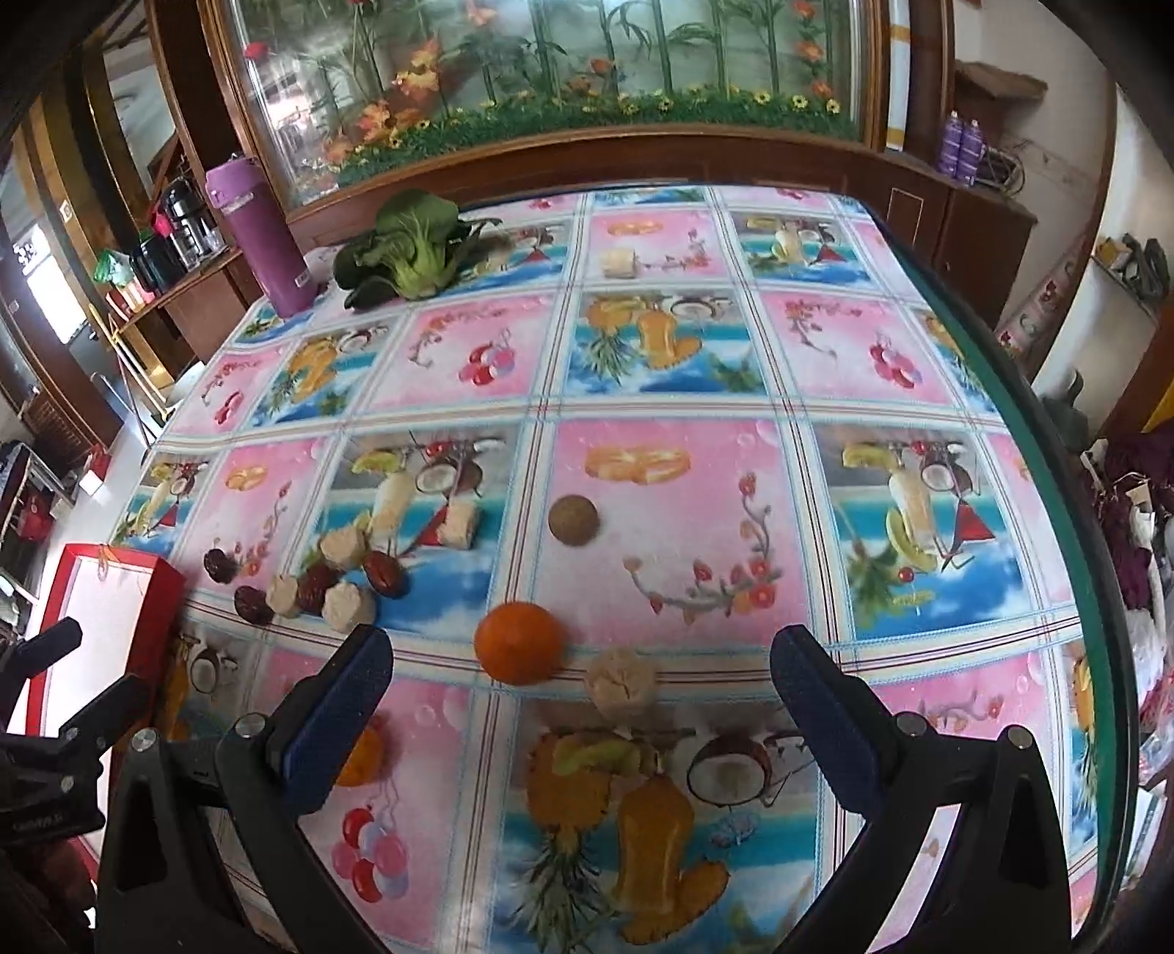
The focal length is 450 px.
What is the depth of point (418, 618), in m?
0.200
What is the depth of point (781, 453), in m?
0.226
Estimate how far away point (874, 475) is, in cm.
21.0
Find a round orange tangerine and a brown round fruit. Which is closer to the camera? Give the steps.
Round orange tangerine: at (519, 641), depth: about 16.3 cm
Brown round fruit: at (572, 518), depth: about 20.0 cm
Depths: 16.3 < 20.0
Closer to the camera: round orange tangerine
